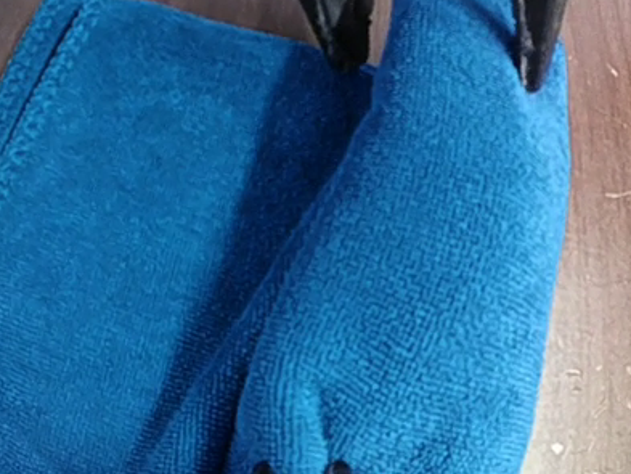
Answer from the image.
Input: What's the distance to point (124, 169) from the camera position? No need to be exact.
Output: It's about 130mm away.
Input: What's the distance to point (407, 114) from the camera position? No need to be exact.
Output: It's about 102mm away.
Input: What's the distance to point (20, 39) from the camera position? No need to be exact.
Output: It's about 146mm away.
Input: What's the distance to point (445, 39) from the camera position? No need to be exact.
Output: It's about 106mm away.
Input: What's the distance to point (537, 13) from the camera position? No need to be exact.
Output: It's about 98mm away.
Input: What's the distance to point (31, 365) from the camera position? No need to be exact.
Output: It's about 110mm away.
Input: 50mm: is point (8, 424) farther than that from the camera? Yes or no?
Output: yes
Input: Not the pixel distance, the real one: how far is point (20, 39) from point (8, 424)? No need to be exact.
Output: ~116mm
